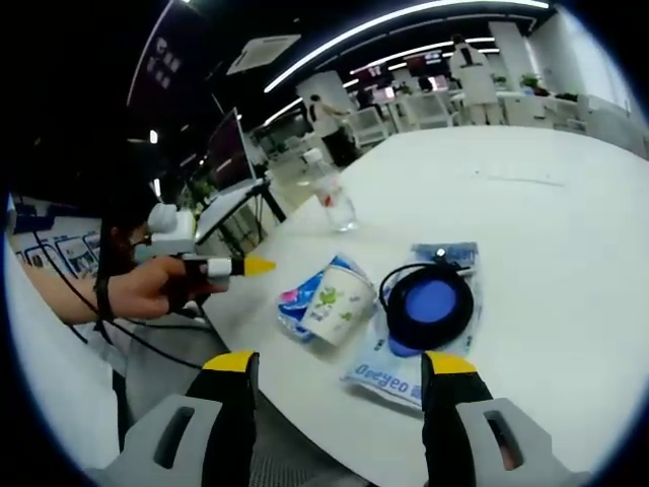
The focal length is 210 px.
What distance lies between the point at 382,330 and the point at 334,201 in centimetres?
26.1

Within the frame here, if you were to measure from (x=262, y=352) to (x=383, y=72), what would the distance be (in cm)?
385.3

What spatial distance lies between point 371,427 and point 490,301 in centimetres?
19.0

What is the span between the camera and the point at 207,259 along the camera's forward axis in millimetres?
248

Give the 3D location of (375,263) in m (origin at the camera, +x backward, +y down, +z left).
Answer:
(-0.339, 0.014, -0.066)

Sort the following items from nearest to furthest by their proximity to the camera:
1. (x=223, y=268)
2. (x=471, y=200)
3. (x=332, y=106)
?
(x=223, y=268) → (x=471, y=200) → (x=332, y=106)

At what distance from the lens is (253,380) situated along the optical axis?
0.272 ft

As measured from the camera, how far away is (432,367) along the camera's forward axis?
0.074 meters

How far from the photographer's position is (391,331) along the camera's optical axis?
0.222m

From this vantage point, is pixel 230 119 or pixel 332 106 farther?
pixel 332 106

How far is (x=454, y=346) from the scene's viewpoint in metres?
0.179

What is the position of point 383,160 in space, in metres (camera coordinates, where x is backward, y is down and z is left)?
(-0.720, -0.343, -0.182)

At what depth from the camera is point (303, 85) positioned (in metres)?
3.686

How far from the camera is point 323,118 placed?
2951 mm

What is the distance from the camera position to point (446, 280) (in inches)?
9.22

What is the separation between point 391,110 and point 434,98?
111.0 centimetres

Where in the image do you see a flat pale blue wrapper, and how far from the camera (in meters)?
[406,369], 0.187 meters

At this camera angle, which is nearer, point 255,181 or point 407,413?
point 407,413

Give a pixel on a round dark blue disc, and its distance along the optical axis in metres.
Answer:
(431, 301), 0.226 metres
